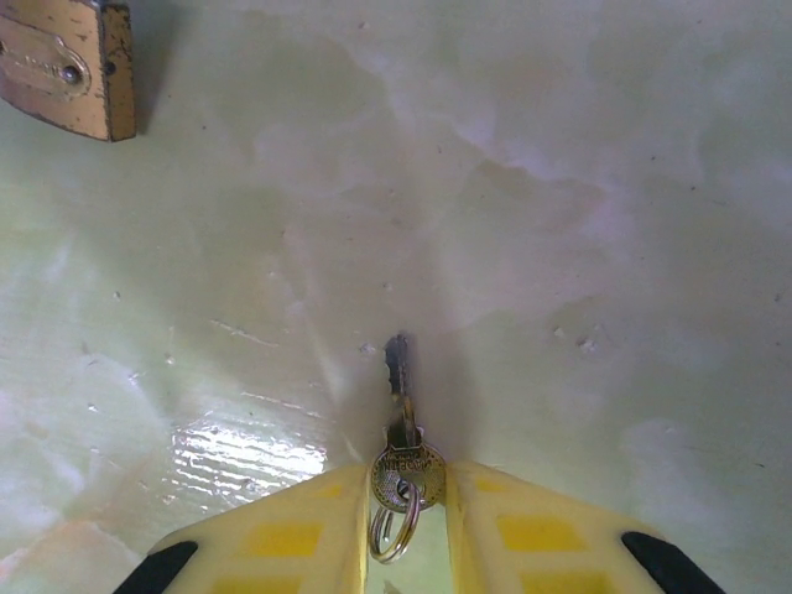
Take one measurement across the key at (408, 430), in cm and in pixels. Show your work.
Real span ≈ 2.8 cm
Endpoints: (408, 338), (408, 482)
Span in pixels = 482 - 338 = 144 px
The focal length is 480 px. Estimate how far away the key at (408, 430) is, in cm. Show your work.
Distance from the camera = focal length × real span / span in pixels = 480 × 2.8 / 144 = 9.3 cm
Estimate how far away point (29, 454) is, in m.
0.112
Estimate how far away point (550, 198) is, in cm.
9.1
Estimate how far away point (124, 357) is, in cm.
10.7
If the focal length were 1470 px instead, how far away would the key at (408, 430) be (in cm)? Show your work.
Distance from the camera = focal length × real span / span in pixels = 1470 × 2.8 / 144 = 28.6 cm
